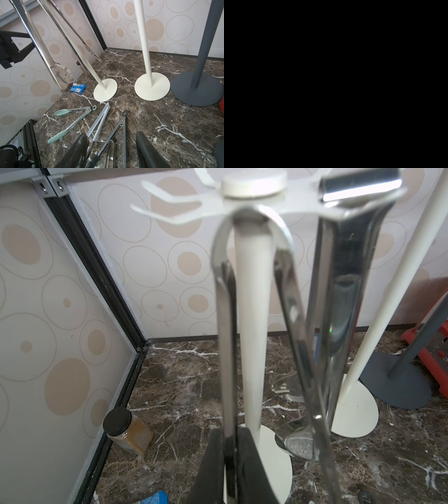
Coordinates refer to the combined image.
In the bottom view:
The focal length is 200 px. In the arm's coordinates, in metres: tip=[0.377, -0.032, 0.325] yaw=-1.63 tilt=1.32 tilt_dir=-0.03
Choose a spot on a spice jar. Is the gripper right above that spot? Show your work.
Spice jar: pixel (128, 432)
Where the gripper would land: (230, 439)
Gap right in the image ≈ -0.195 m
Gap up in the image ≈ 0.102 m
Image right, in the arm's axes = (cos(yaw), sin(yaw)) = (cos(-1.63), sin(-1.63)) = (-0.059, -0.998)
Image up, in the arm's axes = (-sin(yaw), cos(yaw)) = (0.998, -0.059)
Move = gap right · image right + gap up · image up = -0.195 · (-0.059, -0.998) + 0.102 · (0.998, -0.059) = (0.113, 0.189) m
Target = tip + move = (0.377, -0.032) + (0.113, 0.189) = (0.490, 0.157) m
Length of the move = √(0.113² + 0.189²) = 0.220 m
Lined up (within 0.02 m)? 0.220 ≥ 0.02, so no
